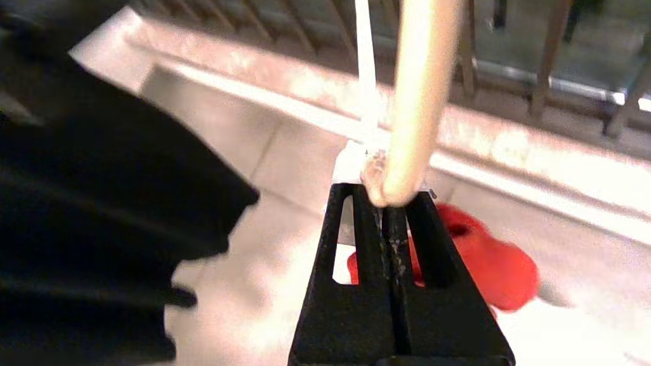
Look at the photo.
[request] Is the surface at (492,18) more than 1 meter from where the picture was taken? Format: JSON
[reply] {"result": false}
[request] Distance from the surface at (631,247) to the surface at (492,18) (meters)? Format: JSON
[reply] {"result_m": 0.575}
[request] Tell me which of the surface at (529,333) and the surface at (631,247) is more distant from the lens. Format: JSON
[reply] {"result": "surface at (631,247)"}
